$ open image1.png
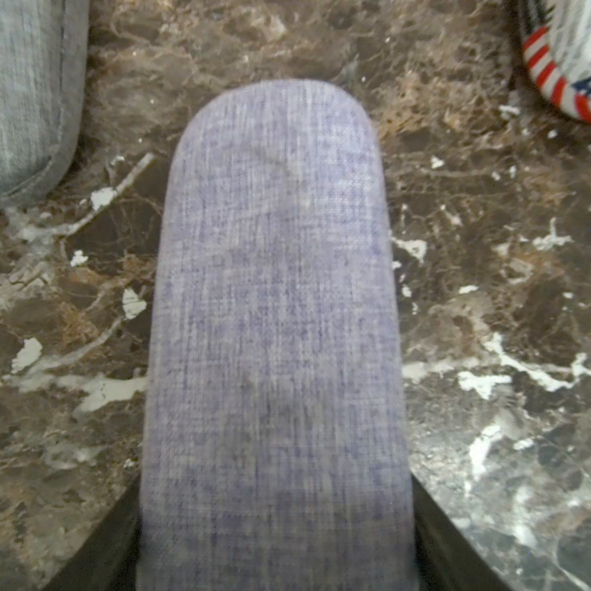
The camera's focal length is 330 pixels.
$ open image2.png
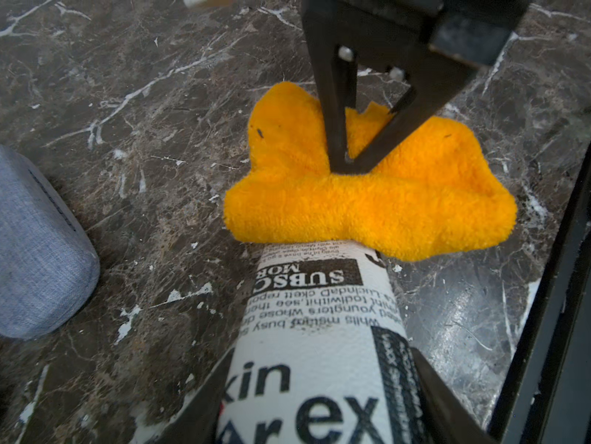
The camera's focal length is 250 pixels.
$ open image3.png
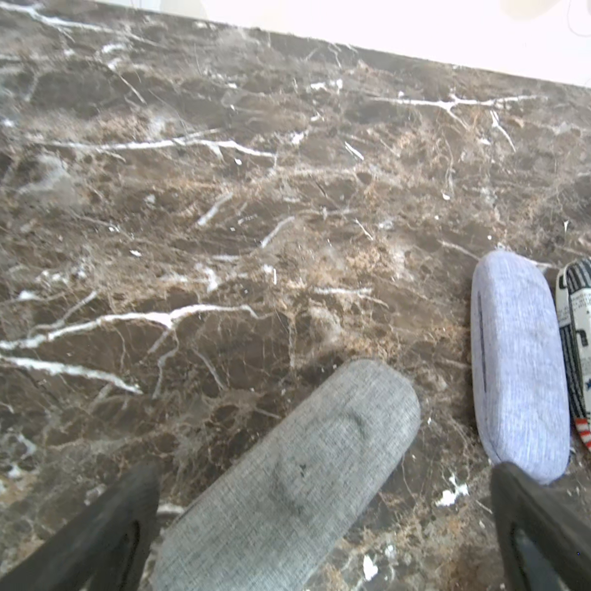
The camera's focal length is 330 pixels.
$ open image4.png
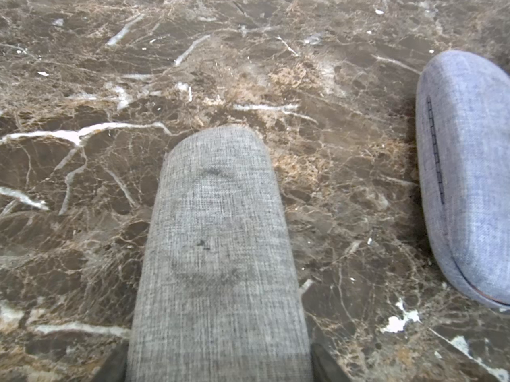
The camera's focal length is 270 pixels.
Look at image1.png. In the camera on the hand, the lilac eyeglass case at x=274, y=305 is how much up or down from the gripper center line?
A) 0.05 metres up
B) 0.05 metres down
A)
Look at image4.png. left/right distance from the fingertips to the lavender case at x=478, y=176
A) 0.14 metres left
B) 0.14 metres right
B)
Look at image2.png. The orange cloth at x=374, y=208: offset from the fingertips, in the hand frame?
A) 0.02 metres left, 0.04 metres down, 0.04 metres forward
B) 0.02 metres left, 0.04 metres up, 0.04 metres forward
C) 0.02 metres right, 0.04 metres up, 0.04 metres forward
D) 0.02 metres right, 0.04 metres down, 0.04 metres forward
C)
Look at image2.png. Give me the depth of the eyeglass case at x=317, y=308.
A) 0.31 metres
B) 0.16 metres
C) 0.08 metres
C)
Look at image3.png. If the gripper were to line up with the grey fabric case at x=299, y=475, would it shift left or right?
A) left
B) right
A)
